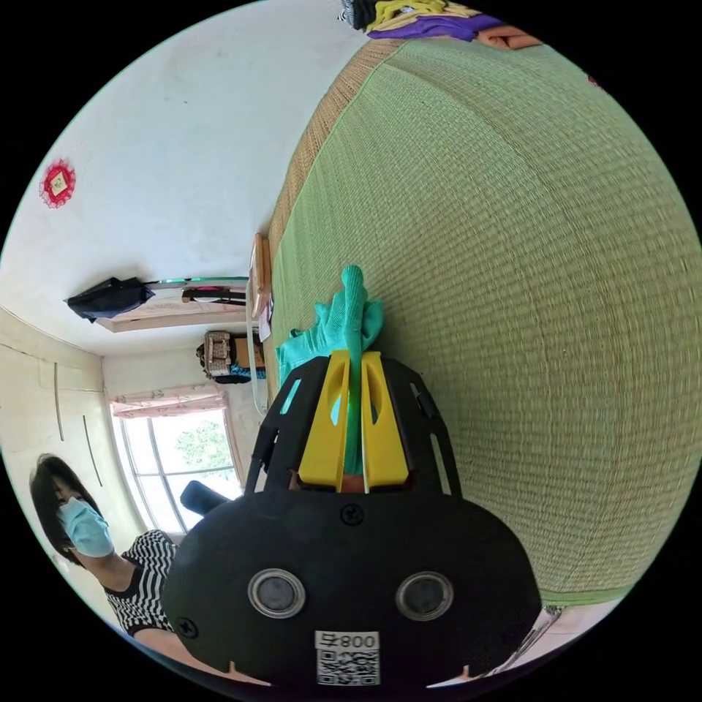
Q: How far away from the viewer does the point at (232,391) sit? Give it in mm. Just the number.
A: 2941
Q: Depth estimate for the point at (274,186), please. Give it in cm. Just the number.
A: 71.3
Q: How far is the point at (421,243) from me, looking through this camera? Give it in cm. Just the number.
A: 19.2
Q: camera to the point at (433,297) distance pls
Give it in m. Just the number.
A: 0.190
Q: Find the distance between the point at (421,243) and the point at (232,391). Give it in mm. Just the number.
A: 3514
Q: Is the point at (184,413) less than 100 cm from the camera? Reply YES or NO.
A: NO
